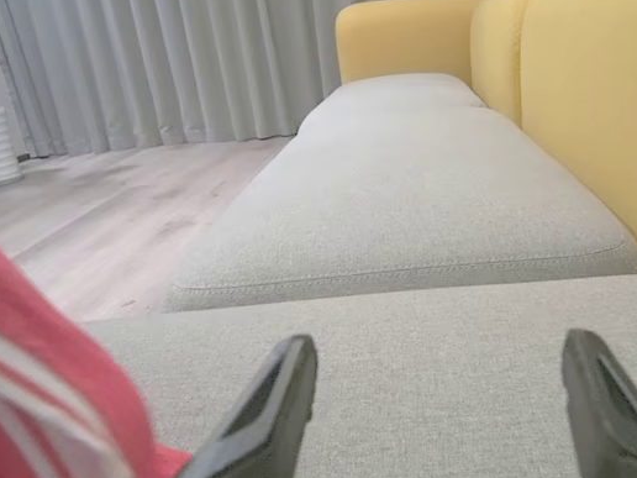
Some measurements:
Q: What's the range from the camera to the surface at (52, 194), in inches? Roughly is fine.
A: 122 in
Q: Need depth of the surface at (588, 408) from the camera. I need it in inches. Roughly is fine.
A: 3 in
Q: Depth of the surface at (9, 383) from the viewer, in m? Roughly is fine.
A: 0.18 m
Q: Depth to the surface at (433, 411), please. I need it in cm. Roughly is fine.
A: 31 cm
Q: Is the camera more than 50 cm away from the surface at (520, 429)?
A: no
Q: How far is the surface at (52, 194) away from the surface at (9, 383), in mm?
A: 3126 mm
